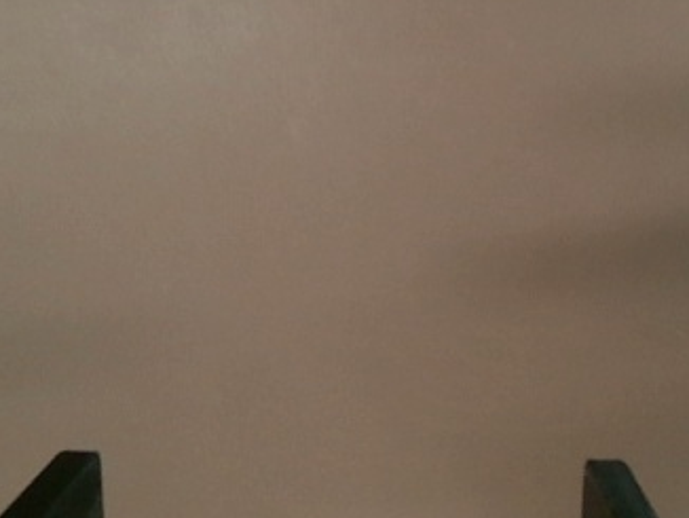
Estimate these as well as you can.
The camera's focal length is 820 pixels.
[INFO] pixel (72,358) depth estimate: 20.8 inches.
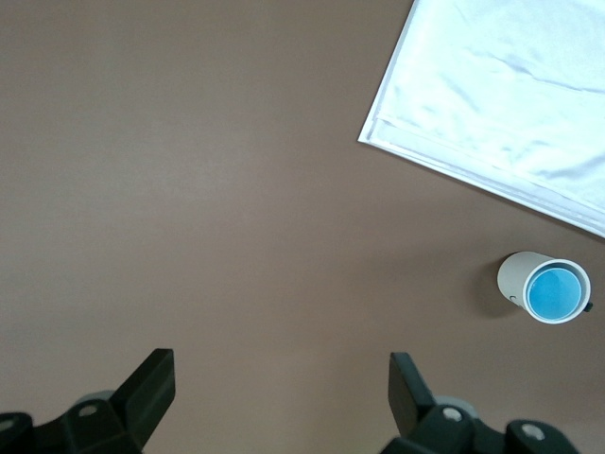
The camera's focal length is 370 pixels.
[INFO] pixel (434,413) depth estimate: 4.2 inches.
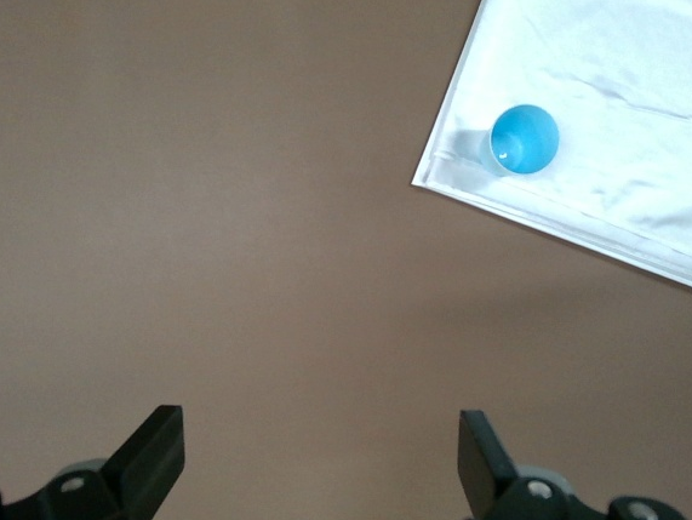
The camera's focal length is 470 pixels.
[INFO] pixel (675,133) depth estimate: 22.5 inches.
